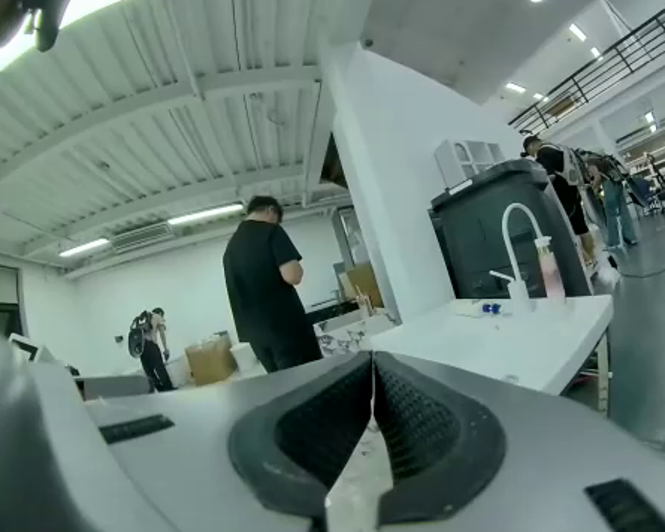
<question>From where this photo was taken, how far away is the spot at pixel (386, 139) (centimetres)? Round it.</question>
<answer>110</answer>
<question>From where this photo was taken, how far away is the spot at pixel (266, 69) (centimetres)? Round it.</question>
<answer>151</answer>
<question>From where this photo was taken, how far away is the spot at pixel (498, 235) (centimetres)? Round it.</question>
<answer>80</answer>
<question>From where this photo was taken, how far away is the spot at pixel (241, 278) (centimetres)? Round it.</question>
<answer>129</answer>
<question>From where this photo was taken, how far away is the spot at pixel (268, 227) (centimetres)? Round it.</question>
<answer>130</answer>
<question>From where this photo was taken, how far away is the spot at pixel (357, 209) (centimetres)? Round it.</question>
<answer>214</answer>
